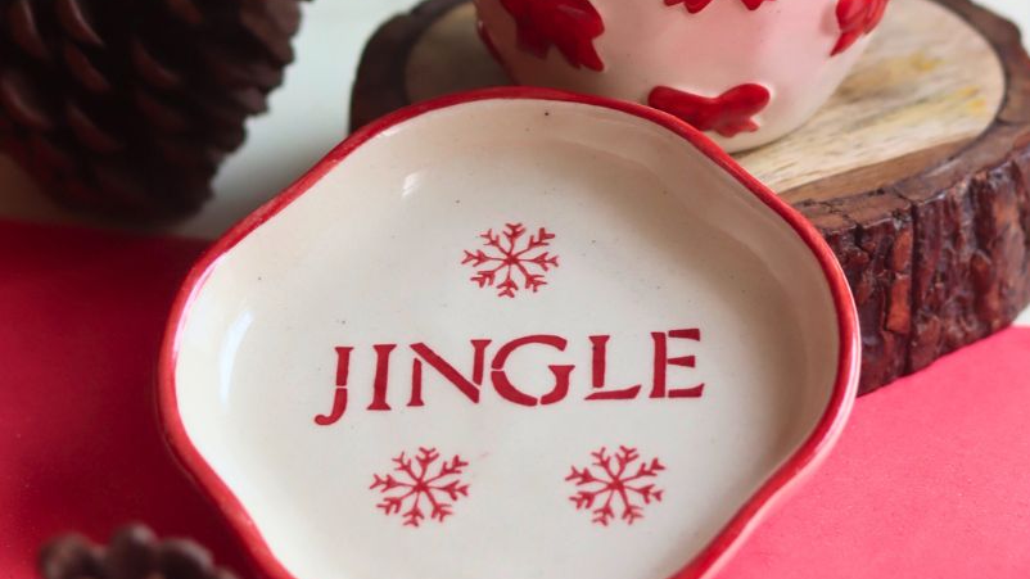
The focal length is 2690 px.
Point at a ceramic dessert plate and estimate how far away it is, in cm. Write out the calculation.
Position in the image: (506, 375)
Endpoints: (166, 434), (852, 311)
Size in the image = sqrt((852 - 166)^2 + (434 - 311)^2) = 697 px
Real size: about 13.2 cm
Distance = focal length * real size / size in the image = 2690 * 13.2 / 697 = 50.9 cm
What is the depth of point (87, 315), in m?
0.565
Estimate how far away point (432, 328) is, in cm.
51.7
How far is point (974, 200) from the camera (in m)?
0.557
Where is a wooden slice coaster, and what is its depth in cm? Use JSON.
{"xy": [858, 161], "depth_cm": 56.3}
